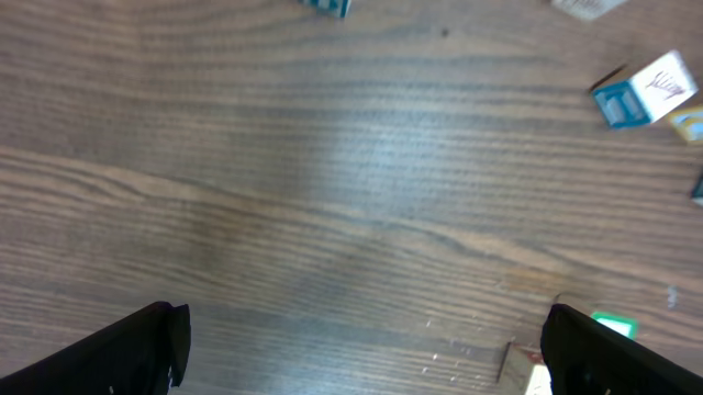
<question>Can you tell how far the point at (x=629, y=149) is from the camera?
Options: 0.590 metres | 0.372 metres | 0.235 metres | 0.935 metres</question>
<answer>0.235 metres</answer>
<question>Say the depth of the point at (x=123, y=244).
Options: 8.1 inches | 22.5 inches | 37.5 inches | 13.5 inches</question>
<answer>8.1 inches</answer>
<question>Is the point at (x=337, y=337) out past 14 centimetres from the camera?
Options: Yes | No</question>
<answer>Yes</answer>
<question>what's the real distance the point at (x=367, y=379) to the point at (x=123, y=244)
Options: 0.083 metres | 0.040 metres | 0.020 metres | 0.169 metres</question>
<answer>0.169 metres</answer>
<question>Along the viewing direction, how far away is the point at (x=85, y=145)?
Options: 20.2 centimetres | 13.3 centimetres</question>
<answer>20.2 centimetres</answer>
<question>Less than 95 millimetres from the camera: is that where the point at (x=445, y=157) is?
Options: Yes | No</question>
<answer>No</answer>
